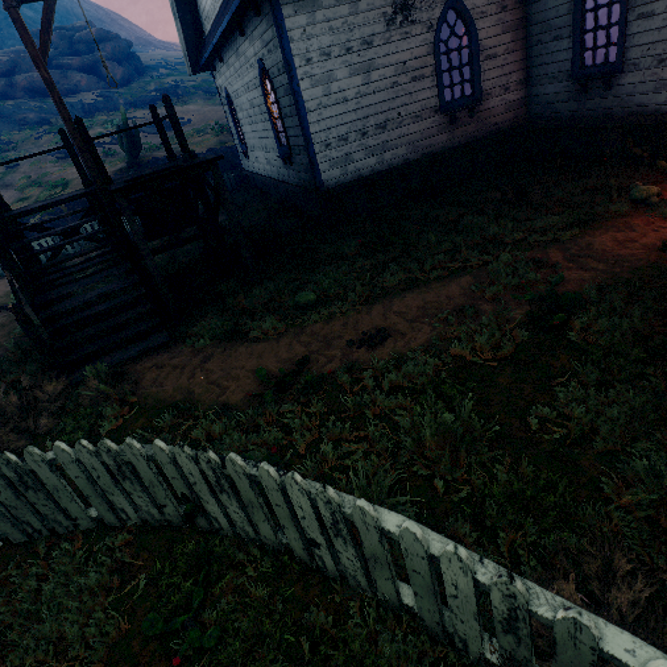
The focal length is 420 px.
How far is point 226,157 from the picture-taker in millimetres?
22261

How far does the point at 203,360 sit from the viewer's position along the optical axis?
6.13 meters

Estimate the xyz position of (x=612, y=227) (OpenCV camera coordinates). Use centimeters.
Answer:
(438, -167, 675)

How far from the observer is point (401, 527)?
6.85ft

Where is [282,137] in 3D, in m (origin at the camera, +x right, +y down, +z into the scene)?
(-1.36, -5.21, 11.13)

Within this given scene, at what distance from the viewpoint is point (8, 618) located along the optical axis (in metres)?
3.25

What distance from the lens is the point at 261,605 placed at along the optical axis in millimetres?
2851

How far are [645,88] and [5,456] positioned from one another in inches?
457

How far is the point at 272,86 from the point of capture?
32.6 ft

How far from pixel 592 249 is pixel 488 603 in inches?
216

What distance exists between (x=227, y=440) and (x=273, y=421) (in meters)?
0.54

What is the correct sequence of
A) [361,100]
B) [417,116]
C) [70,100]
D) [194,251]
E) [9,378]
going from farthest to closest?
[70,100] → [194,251] → [417,116] → [361,100] → [9,378]

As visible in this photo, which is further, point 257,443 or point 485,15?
point 485,15

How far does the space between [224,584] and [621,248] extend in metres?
6.51

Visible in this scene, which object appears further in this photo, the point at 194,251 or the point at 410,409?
the point at 194,251

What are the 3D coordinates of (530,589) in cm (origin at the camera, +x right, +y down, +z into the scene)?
(85, 111, 186)

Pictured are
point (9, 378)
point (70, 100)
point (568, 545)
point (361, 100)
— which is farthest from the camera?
point (70, 100)

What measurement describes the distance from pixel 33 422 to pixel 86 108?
129ft

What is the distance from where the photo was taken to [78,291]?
35.5 ft

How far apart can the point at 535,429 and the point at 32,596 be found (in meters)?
4.34

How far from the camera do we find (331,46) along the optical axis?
876 cm

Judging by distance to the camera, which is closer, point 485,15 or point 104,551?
point 104,551

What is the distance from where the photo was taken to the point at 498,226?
7545 millimetres
